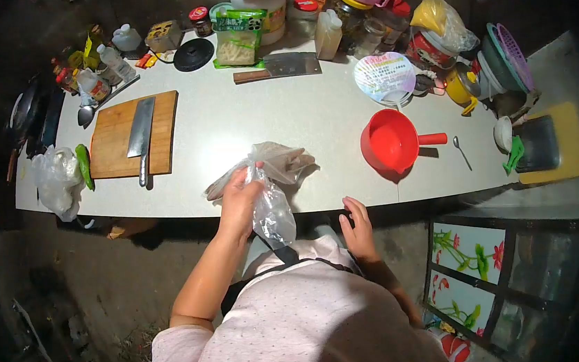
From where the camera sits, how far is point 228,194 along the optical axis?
0.32 m

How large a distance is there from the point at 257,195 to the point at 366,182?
40.1cm

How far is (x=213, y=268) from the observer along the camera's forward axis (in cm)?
28.3

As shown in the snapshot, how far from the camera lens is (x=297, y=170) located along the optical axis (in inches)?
21.01

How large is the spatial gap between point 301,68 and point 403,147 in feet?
1.37

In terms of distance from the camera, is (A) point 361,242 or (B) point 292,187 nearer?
(A) point 361,242

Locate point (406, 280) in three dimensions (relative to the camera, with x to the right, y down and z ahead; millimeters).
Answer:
(900, 750, 1312)

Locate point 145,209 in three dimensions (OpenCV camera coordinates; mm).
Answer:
(-462, 92, 568)

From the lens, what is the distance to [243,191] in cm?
31.7

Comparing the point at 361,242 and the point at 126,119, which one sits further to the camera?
the point at 126,119

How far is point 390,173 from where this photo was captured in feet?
2.02

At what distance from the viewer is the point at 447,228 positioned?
1.11 m

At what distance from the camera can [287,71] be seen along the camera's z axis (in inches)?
24.64

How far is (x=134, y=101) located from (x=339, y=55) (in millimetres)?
751

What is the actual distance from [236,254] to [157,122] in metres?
0.52

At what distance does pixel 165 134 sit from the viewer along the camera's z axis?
0.56 metres

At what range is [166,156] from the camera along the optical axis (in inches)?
22.14

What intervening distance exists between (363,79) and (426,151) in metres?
0.33

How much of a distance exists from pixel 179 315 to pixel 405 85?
870mm

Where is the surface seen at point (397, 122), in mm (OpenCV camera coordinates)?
(319, -171, 554)
